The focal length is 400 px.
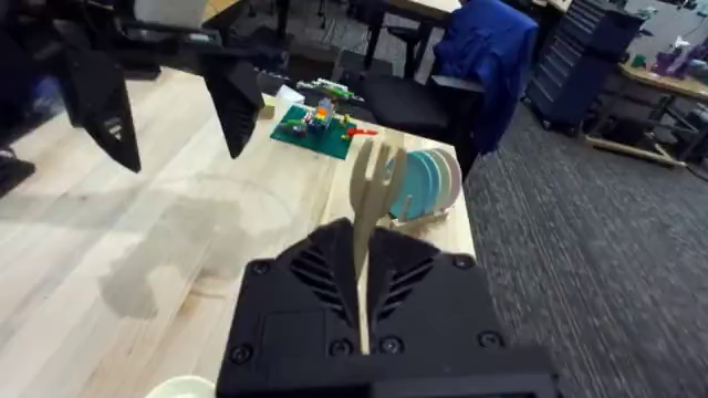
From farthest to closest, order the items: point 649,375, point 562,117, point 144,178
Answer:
point 562,117
point 649,375
point 144,178

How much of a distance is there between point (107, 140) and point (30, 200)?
12.65 inches

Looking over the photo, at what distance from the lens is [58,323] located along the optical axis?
0.432 meters

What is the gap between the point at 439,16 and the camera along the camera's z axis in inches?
78.83

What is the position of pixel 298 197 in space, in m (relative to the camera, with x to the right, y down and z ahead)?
(-0.104, 0.007, 0.694)

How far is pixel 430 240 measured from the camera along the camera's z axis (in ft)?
2.268

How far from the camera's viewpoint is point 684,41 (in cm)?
315.6

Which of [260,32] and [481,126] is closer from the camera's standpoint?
[481,126]

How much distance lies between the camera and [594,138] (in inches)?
130.92

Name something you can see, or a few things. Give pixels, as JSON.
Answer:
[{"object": "fork", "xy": [371, 221]}]

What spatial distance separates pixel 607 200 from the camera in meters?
2.700

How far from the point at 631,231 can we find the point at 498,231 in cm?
98.9

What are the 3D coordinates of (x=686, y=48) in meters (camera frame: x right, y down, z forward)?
(2.505, -1.115, 3.092)

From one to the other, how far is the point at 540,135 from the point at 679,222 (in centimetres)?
111.0

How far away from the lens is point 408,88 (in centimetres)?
194.6

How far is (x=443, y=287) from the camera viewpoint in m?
0.129

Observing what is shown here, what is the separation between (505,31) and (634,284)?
1449 mm

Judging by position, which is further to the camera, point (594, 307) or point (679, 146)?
point (679, 146)
